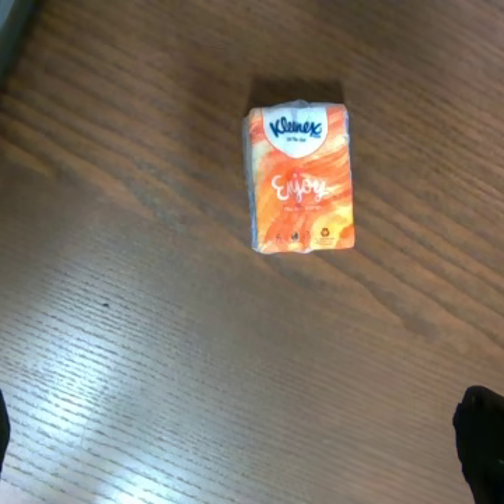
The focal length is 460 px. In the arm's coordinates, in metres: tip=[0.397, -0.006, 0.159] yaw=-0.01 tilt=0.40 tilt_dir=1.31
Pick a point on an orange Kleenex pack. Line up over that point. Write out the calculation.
Orange Kleenex pack: pixel (297, 130)
Going straight down, the gripper lands at: (194, 292)
Gap right in the picture ≈ 0.050 m
Gap up in the picture ≈ 0.087 m
Picture right, in the arm's axes = (cos(yaw), sin(yaw)) = (cos(-0.01), sin(-0.01)) = (1.000, -0.010)
Picture up, in the arm's axes = (-sin(yaw), cos(yaw)) = (0.010, 1.000)
Move = gap right * picture right + gap up * picture up = 0.050 * (1.000, -0.010) + 0.087 * (0.010, 1.000) = (0.051, 0.086) m
Target = tip + move = (0.397, -0.006) + (0.051, 0.086) = (0.448, 0.080) m
Length of the move = sqrt(0.051^2 + 0.086^2) = 0.100 m
Lined up before the move (within 0.02 m)? 0.100 >= 0.02, so no
